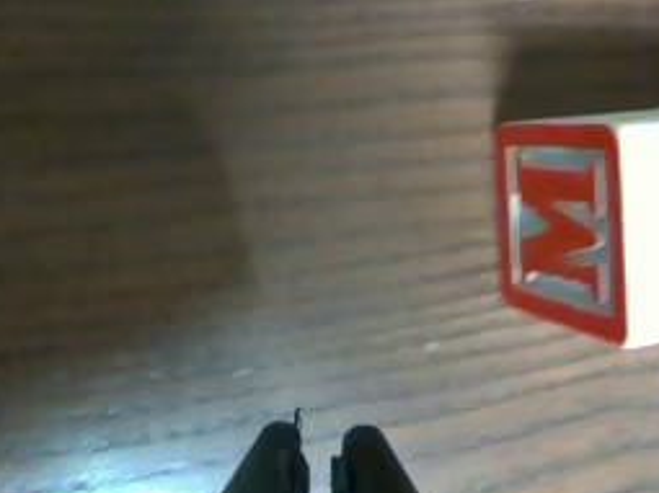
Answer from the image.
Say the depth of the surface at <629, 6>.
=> 14 centimetres, roughly.
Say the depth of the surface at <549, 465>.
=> 15 centimetres, roughly.
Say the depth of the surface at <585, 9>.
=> 14 centimetres, roughly.
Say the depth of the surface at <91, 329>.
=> 11 centimetres, roughly.
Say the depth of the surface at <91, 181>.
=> 11 centimetres, roughly.
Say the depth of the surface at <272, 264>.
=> 12 centimetres, roughly.
